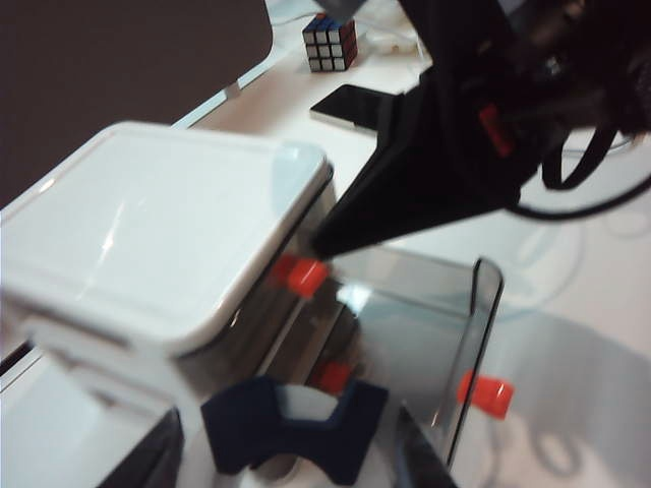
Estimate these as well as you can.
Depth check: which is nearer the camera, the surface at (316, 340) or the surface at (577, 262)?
the surface at (316, 340)
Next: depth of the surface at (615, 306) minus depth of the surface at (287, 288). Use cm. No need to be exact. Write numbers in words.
nine centimetres
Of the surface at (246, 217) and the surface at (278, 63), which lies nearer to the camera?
the surface at (246, 217)
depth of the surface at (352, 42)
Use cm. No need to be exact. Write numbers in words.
sixty-seven centimetres
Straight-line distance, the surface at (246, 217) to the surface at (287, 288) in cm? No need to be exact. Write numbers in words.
five centimetres
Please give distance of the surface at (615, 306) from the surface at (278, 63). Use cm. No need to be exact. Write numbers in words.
sixty-one centimetres
